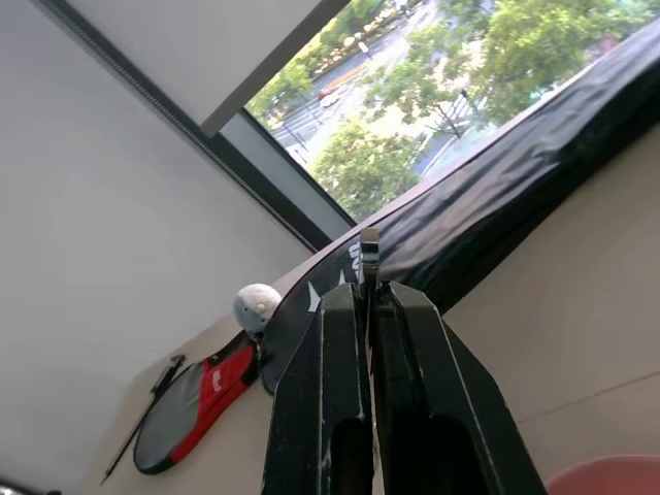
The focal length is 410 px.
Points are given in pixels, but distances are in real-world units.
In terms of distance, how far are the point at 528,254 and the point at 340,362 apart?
32.6 cm

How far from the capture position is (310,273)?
20.72 inches

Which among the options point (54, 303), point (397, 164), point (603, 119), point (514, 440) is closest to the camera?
point (514, 440)

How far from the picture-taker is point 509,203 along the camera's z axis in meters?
0.347

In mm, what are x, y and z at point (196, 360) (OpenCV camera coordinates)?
(-213, 186, 673)

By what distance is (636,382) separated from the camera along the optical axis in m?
0.235

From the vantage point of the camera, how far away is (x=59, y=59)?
831 mm

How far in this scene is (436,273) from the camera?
356 millimetres

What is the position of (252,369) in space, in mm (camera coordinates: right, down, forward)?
(-93, 155, 518)

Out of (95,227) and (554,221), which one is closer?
(554,221)

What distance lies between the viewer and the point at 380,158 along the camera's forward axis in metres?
1.473

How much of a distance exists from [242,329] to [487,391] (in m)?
0.551

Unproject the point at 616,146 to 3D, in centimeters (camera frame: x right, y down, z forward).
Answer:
(24.4, -8.5, 33.8)

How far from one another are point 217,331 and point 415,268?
0.435 meters

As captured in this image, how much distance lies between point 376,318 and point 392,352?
10 mm

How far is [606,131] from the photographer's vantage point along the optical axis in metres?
0.336

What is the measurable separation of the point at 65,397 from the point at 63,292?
211 millimetres

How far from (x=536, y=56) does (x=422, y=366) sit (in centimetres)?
134.8

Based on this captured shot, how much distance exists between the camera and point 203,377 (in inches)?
23.01

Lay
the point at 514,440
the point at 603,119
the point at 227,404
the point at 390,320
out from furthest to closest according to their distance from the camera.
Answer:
the point at 227,404, the point at 603,119, the point at 390,320, the point at 514,440

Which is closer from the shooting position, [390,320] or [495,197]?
[390,320]

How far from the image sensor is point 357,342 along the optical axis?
0.223 ft

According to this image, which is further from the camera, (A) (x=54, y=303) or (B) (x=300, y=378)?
(A) (x=54, y=303)
